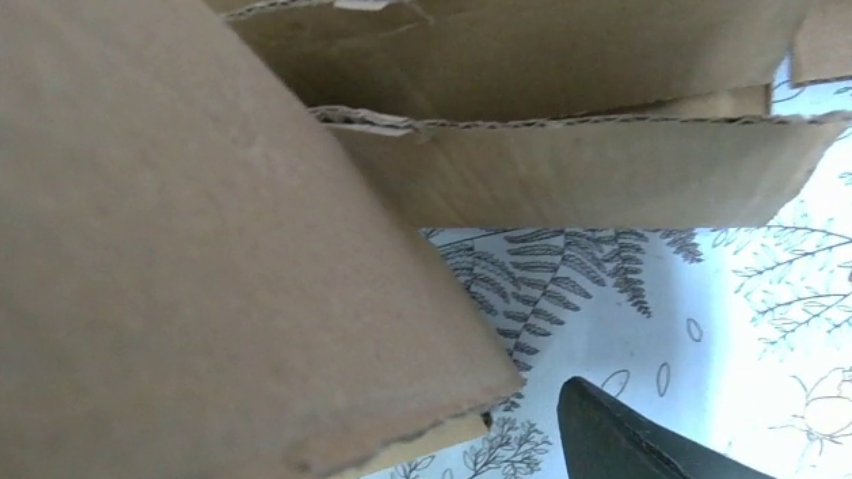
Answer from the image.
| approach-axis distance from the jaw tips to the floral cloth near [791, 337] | 0.010 m |
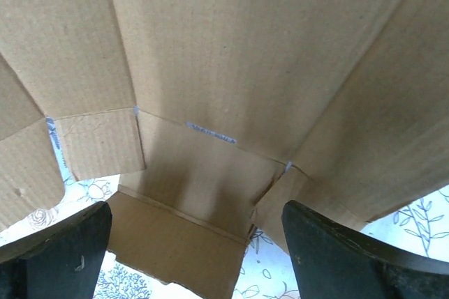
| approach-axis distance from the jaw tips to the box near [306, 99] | 0.015 m |
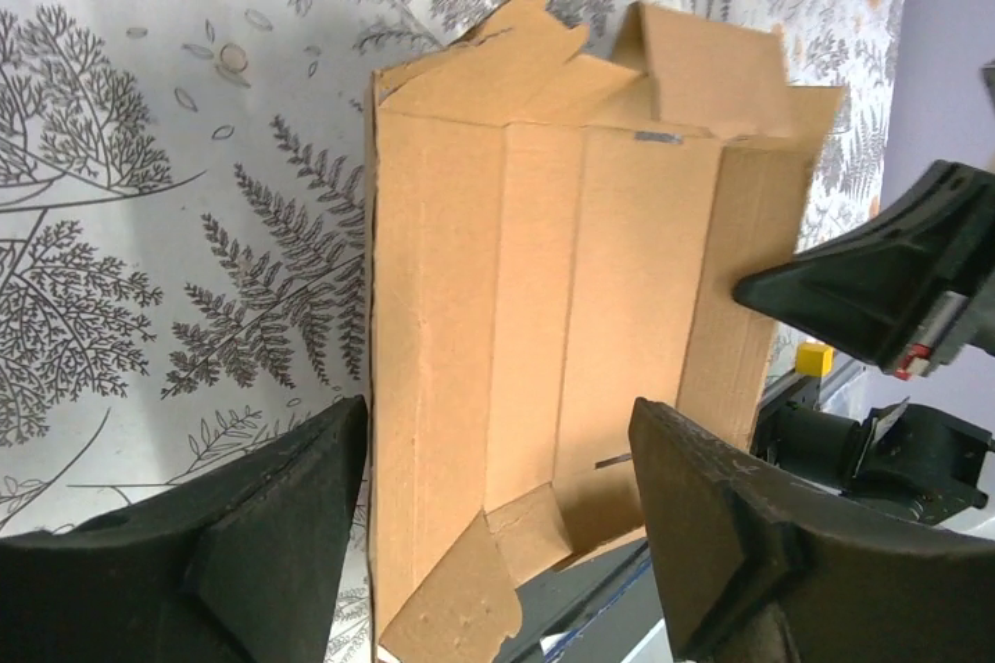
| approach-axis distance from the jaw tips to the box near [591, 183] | 0.145 m |
